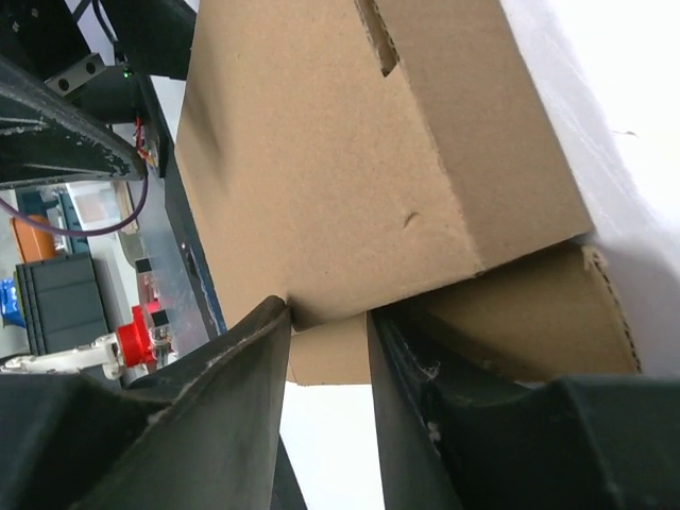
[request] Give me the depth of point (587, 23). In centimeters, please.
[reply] around 7.6 centimeters
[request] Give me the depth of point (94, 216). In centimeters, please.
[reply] around 82.2 centimeters
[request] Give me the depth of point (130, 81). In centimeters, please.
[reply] around 45.0 centimeters
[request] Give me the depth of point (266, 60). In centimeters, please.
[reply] around 12.0 centimeters
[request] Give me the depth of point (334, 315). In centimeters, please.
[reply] around 12.0 centimeters
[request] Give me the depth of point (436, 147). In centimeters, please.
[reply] around 7.3 centimeters
